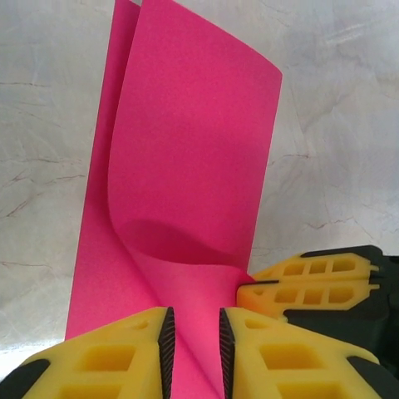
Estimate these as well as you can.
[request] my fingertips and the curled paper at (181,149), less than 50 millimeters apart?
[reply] nope
